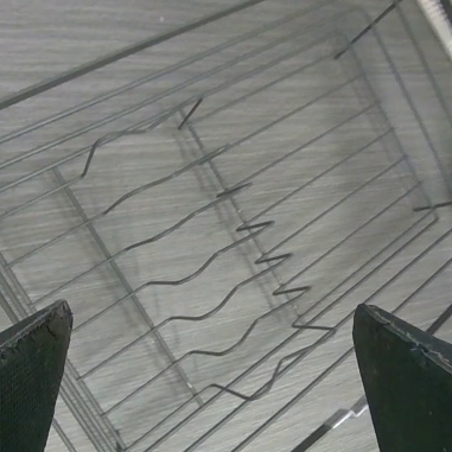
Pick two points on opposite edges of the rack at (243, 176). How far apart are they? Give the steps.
True size ≈ 36.9 cm
Edges: (146, 42), (364, 409)
Apparent size = √((364 - 146)² + (409 - 42)²) = 427 px
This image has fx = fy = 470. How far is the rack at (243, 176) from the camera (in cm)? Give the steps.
Distance = focal length · true size / apparent size = 470 · 36.9 / 427 = 40.6 cm
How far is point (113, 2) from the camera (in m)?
0.371
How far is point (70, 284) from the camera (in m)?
0.340
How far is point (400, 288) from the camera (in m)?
0.467
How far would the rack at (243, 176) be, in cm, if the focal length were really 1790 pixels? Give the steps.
Distance = focal length · true size / apparent size = 1790 · 36.9 / 427 = 154.7 cm
